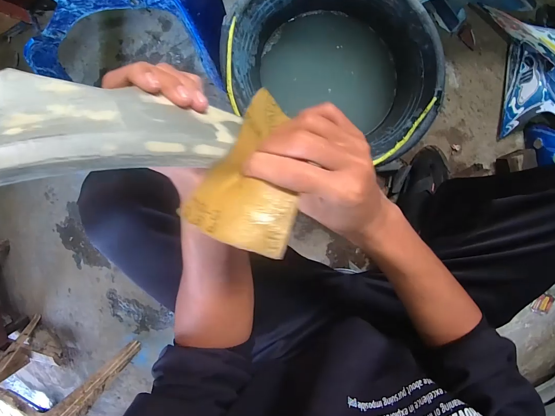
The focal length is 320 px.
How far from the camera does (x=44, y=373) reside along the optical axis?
92.8 centimetres

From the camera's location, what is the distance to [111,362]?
2.399 ft

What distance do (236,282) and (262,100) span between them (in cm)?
16.4

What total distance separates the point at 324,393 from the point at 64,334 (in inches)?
39.27

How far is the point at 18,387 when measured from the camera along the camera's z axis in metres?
0.970

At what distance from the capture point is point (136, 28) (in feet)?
2.156

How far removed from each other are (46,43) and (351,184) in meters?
0.594

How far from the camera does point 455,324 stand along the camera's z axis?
291mm

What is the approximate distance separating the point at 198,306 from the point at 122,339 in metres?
0.727

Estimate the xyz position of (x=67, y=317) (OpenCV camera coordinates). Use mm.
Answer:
(-671, 379, 842)

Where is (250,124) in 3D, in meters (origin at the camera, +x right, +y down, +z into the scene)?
(-0.020, -0.065, 0.242)

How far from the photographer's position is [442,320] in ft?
0.942

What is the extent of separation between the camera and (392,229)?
0.887 ft

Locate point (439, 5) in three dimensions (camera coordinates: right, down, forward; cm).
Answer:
(39.4, -44.0, 55.1)

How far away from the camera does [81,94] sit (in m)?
0.144

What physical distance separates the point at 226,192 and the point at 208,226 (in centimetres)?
2.9

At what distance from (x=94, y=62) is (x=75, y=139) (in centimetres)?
75.8

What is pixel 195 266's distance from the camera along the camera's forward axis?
27.3cm
